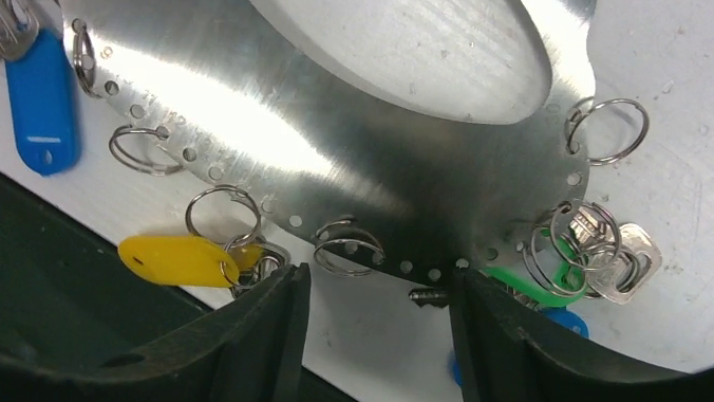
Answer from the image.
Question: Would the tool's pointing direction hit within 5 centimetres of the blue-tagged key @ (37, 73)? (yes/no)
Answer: No.

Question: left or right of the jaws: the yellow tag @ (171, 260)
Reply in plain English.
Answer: Should be left.

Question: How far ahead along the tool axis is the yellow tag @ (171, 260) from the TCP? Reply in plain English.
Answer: Looks like 0.8 centimetres.

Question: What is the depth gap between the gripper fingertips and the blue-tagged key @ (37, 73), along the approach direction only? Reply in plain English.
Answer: Still 5.1 centimetres.

